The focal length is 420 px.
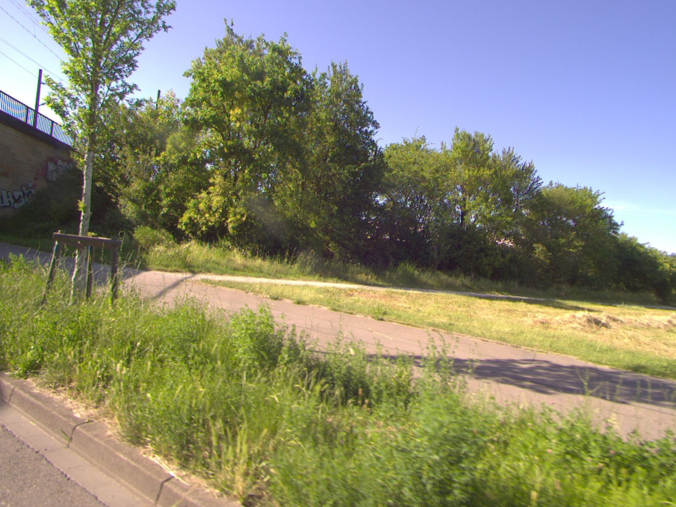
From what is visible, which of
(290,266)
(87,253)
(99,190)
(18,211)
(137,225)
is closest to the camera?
(87,253)

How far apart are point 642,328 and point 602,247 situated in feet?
105

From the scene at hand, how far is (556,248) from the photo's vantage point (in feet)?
101

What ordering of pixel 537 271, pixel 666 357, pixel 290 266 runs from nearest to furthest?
pixel 666 357 < pixel 290 266 < pixel 537 271

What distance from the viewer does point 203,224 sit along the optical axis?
18624 mm

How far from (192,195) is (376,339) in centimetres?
1629

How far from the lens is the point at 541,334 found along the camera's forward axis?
8837 millimetres

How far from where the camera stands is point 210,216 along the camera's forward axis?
61.9 feet

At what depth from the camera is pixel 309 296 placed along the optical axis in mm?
10809

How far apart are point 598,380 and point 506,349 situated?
66.2 inches

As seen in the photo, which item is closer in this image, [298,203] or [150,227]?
[150,227]

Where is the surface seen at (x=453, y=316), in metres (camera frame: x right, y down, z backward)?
(2.90, 1.51, -10.25)

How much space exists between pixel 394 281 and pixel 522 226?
16784 mm

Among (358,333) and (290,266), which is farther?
(290,266)

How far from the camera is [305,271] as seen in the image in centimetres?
1789

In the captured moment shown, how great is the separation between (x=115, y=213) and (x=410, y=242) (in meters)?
17.9

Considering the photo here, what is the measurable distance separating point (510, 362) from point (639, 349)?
3736mm

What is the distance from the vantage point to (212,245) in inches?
749

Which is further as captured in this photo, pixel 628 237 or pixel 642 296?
pixel 628 237

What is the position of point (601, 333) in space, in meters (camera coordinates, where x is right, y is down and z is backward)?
(6.83, 2.00, -10.47)

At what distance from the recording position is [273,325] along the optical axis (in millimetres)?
7320

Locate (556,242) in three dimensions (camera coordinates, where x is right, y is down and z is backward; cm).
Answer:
(1668, -79, -3108)

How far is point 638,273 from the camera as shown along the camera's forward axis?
45751mm
